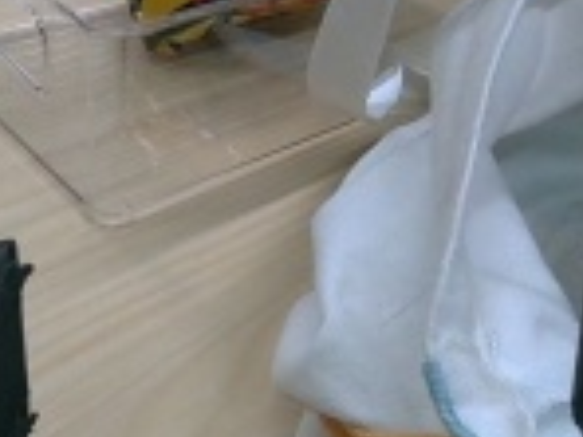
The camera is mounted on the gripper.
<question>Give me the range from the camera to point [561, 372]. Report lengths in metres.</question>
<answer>0.167 metres</answer>
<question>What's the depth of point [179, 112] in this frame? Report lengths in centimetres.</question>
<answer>37.3 centimetres</answer>
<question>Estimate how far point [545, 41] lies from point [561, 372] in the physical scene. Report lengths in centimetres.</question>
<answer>14.0 centimetres</answer>
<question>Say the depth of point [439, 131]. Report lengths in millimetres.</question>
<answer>197 millimetres</answer>
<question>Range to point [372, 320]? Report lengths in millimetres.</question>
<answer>190 millimetres</answer>
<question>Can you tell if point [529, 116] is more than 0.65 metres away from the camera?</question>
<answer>nope</answer>
